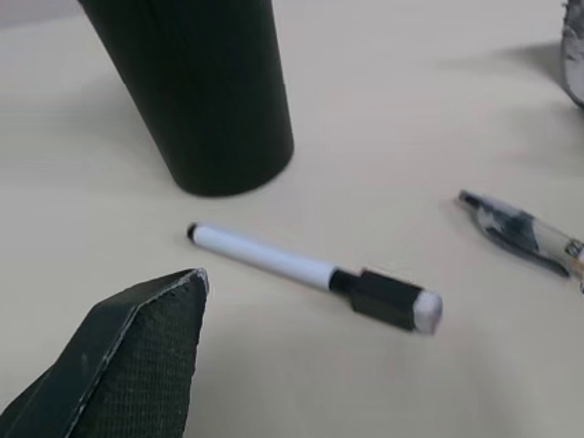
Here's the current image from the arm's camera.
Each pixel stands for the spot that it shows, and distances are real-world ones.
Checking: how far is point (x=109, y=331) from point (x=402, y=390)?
Somewhere around 10.9 centimeters.
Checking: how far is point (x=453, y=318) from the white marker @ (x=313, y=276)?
Somewhere around 5.1 centimeters.
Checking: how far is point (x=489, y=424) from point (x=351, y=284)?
Somewhere around 6.5 centimeters.
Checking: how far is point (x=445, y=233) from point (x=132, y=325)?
Somewhere around 15.3 centimeters.
